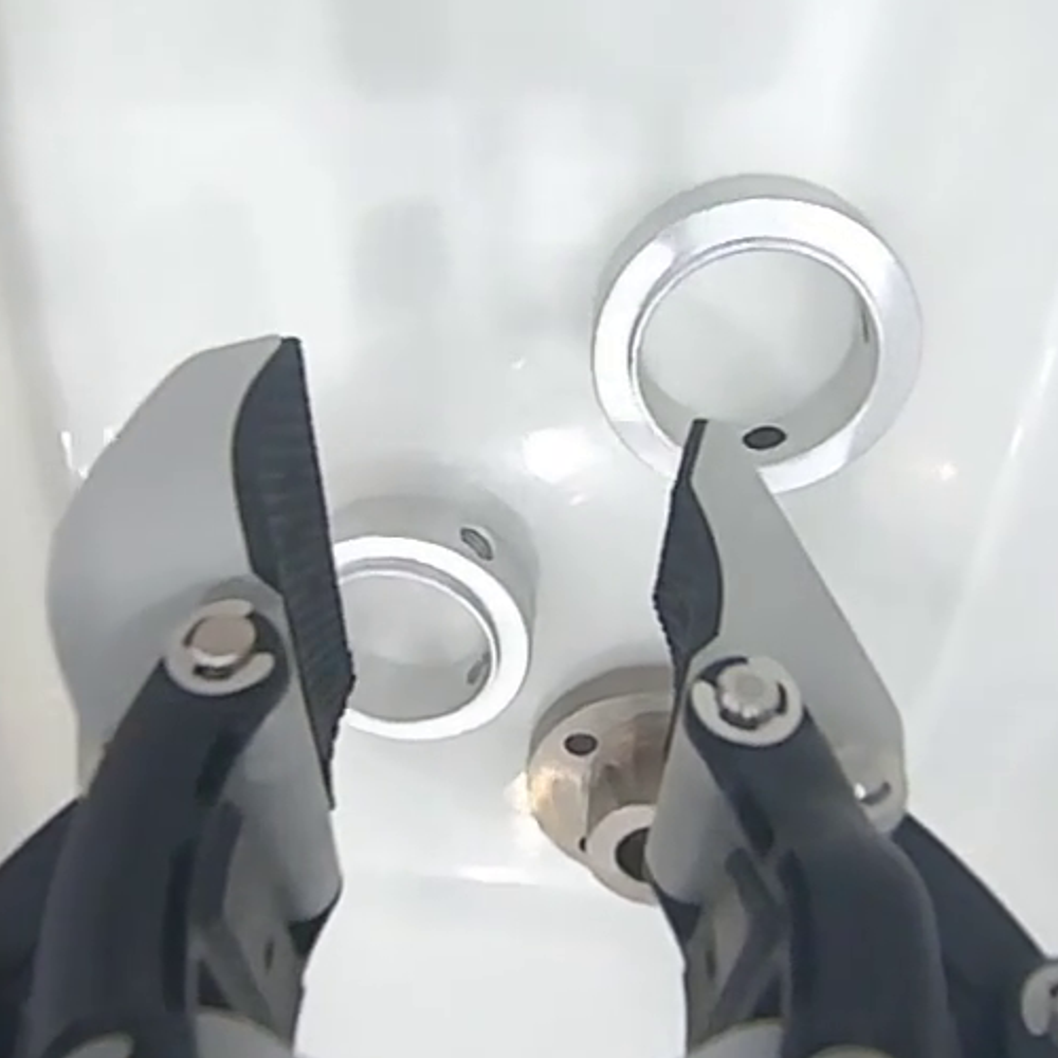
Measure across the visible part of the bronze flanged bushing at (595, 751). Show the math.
True size ≈ 3.9 cm
Endpoints: (584, 869), (604, 671)
Apparent size = √((604 − 584)² + (869 − 671)²) = 199 px
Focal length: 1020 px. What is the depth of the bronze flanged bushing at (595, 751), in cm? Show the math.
Distance = focal length × true size ÷ apparent size = 1020 × 3.9 ÷ 199 = 20.0 cm
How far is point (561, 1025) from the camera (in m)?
0.26
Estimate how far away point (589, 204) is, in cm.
16.0
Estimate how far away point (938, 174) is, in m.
0.15
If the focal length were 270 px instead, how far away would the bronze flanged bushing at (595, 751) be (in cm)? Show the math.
Distance = focal length × true size ÷ apparent size = 270 × 3.9 ÷ 199 = 5.3 cm
